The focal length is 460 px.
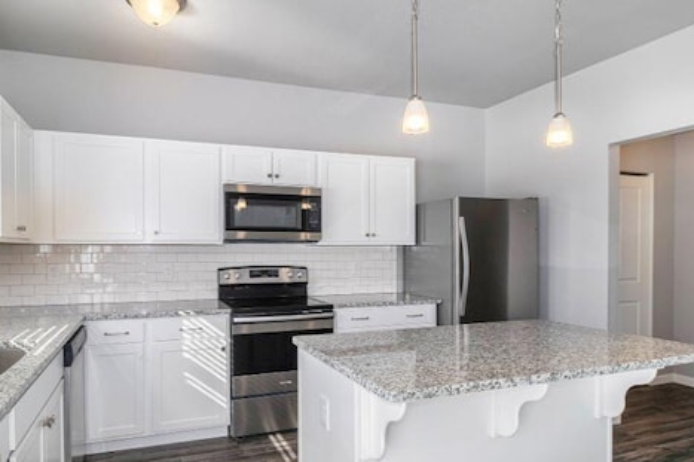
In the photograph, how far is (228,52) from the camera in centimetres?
327

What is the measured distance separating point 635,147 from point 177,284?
4327mm

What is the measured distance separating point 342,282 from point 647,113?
255 centimetres

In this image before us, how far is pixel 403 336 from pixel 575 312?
8.13ft

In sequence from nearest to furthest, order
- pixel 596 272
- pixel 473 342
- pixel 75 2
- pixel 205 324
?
pixel 473 342, pixel 75 2, pixel 205 324, pixel 596 272

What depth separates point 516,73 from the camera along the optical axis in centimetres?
395

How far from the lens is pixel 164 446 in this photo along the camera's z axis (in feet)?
9.70

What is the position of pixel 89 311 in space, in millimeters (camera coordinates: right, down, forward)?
(-1720, 536, 2899)

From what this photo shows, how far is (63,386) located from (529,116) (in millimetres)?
4186

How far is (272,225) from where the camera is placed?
346 cm

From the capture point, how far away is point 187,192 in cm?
328

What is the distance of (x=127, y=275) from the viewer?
11.0ft

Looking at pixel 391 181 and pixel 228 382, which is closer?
pixel 228 382

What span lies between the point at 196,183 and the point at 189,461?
1.88 m

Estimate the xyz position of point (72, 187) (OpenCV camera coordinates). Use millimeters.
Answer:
(-1868, -293, 2957)

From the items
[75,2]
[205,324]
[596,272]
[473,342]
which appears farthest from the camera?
[596,272]

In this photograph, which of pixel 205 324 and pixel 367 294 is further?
pixel 367 294

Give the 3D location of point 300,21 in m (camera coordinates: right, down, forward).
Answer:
(-0.30, -1.29, 2.88)

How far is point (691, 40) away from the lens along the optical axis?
3.23 meters

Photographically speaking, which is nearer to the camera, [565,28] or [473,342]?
[473,342]

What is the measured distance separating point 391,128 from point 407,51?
1.09m

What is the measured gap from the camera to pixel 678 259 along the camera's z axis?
4.87m

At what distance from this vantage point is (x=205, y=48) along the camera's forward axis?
318cm
